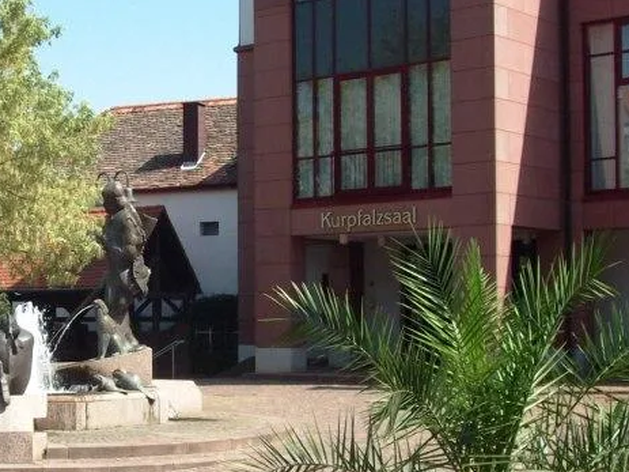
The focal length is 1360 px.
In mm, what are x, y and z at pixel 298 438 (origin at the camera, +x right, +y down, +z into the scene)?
(-70, 870, 5853)

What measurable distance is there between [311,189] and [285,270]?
2.08 metres

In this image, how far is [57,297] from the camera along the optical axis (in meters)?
40.6

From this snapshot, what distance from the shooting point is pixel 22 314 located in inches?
708

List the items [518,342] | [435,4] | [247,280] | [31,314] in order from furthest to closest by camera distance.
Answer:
[247,280] > [435,4] > [31,314] > [518,342]

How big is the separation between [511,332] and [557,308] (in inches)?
10.2

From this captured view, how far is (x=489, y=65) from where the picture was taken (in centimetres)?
3048

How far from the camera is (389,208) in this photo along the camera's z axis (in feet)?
105

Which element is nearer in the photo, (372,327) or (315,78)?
(372,327)

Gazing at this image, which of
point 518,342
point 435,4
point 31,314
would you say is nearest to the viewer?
point 518,342

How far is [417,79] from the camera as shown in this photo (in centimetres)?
3195

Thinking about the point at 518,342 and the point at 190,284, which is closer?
the point at 518,342

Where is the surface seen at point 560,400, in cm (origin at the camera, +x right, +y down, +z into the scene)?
(102, 68, 574)

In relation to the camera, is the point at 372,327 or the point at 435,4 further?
the point at 435,4

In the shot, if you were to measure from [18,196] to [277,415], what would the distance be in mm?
7570

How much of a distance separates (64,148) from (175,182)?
1667 cm

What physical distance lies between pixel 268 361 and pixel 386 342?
28.5 m

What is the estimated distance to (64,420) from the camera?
16.8 meters

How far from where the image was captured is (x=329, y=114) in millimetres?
33572

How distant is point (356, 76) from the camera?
33.0m

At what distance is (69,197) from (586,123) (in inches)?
498

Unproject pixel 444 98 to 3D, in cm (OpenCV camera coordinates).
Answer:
(296, -312, 3154)

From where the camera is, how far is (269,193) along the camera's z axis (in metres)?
34.2
